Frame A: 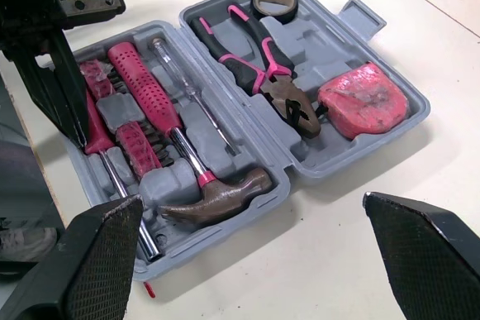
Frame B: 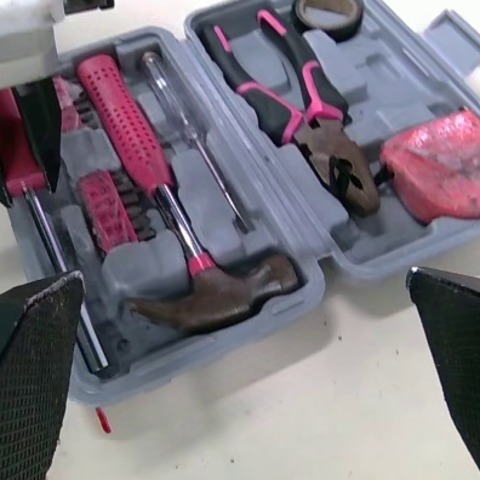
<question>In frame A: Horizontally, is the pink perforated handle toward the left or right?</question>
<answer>left</answer>
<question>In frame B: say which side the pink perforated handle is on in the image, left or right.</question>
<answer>left</answer>
